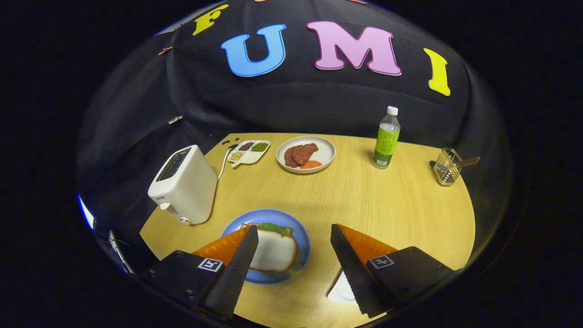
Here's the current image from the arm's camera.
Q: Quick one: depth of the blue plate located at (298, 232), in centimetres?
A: 28.2 cm
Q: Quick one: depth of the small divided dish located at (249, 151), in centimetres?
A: 56.3 cm
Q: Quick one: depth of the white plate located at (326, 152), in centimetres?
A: 50.1 cm
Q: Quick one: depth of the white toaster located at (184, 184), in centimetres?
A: 27.6 cm
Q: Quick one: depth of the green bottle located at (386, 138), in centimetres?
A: 34.4 cm
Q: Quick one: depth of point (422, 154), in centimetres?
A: 42.9 cm
